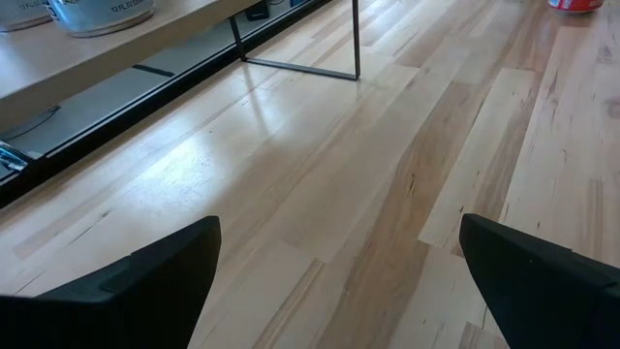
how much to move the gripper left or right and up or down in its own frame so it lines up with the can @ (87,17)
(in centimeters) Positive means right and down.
-13, -8

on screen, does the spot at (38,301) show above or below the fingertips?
below

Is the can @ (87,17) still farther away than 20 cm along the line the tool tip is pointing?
no

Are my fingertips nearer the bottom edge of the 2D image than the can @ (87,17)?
yes

